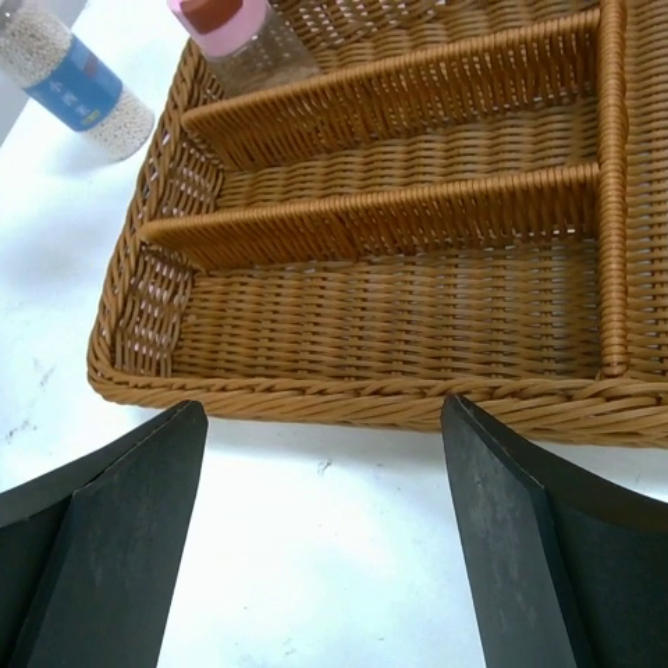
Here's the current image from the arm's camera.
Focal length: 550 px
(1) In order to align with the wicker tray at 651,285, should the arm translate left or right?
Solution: right
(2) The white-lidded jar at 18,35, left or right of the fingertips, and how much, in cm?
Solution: 21.9 cm to the left
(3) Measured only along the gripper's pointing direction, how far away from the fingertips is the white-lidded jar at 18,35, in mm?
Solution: 327 mm
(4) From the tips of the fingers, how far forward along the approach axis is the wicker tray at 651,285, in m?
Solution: 0.090 m
